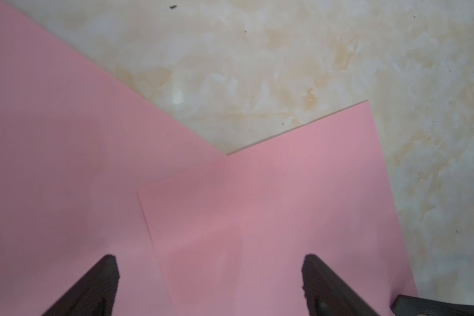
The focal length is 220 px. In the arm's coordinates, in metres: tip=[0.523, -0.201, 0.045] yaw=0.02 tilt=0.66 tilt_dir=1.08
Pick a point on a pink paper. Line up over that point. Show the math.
Pink paper: at (297, 196)
Spot straight below the gripper: (191, 243)
Gap right in the image ≈ 0.074 m
Gap up in the image ≈ 0.022 m
Image right, in the arm's axes = (cos(yaw), sin(yaw)) = (cos(0.02), sin(0.02)) = (1.000, 0.020)
Image up, in the arm's axes = (-sin(yaw), cos(yaw)) = (-0.020, 1.000)
Move = gap right * image right + gap up * image up = 0.074 * (1.000, 0.020) + 0.022 * (-0.020, 1.000) = (0.074, 0.023) m
Goal = tip + move = (0.523, -0.201) + (0.074, 0.023) = (0.597, -0.178) m
Distance to move = sqrt(0.074^2 + 0.023^2) = 0.077 m
Already lined up (within 0.02 m)? 0.077 >= 0.02, so no
